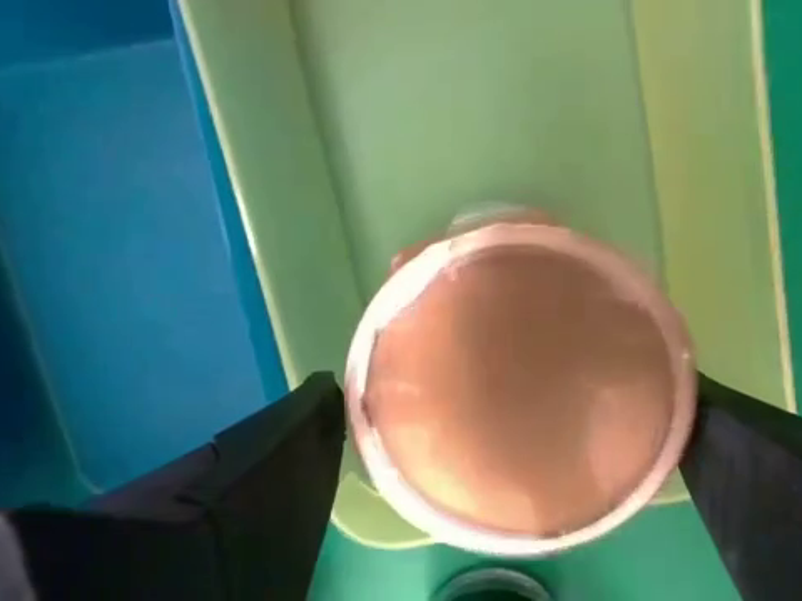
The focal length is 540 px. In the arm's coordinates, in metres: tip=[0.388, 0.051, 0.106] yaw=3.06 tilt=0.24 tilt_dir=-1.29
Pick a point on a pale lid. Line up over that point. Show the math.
Pale lid: at (368, 361)
Where the gripper would land: (506, 402)
Offset right in the picture ≈ -0.025 m
Offset up in the picture ≈ 0.011 m
Picture right, in the arm's axes = (cos(yaw), sin(yaw)) = (cos(3.06), sin(3.06)) = (-0.997, 0.082)
Picture up, in the arm's axes = (-sin(yaw), cos(yaw)) = (-0.082, -0.997)
Move = offset right * picture right + offset up * picture up = -0.025 * (-0.997, 0.082) + 0.011 * (-0.082, -0.997) = (0.024, -0.013) m
New position = tip + move = (0.388, 0.051) + (0.024, -0.013) = (0.412, 0.038) m
Length of the move = sqrt(0.024^2 + (-0.013)^2) = 0.027 m
Already lined up (within 0.02 m)? 0.027 >= 0.02, so no
